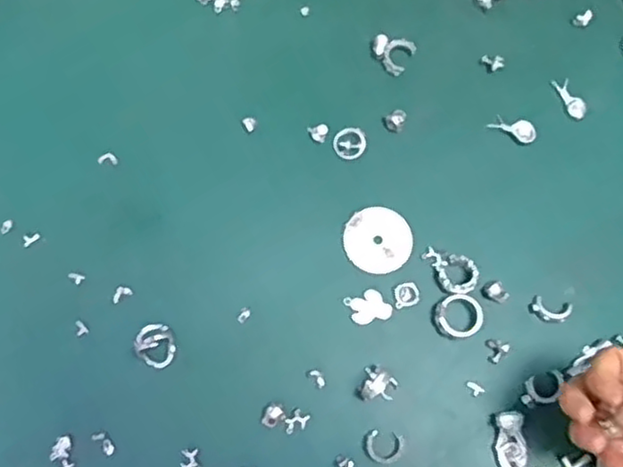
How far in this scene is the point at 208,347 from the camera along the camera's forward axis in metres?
0.418

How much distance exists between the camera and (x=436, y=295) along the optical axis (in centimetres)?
43.0

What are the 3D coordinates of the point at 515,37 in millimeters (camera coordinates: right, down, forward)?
(138, -132, 482)

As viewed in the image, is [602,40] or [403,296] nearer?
[403,296]

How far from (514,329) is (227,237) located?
18.8 cm

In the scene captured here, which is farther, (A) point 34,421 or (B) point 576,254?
(B) point 576,254

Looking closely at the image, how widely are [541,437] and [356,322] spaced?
13.0 cm

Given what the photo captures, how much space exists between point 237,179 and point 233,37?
0.101m

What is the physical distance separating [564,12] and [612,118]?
82mm

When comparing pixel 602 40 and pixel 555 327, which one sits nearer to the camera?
pixel 555 327

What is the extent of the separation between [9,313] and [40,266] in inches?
1.35

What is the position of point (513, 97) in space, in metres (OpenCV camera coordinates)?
(0.135, -0.089, 0.472)

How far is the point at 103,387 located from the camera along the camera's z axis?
408mm

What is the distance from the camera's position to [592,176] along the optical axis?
464 mm

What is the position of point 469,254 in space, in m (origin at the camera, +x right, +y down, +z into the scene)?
(0.101, 0.015, 0.443)

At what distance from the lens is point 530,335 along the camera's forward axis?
0.428 m

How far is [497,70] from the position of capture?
0.476m

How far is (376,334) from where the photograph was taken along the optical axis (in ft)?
1.390

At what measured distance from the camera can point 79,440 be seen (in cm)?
40.0

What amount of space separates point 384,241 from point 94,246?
183 millimetres

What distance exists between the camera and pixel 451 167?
17.99 inches
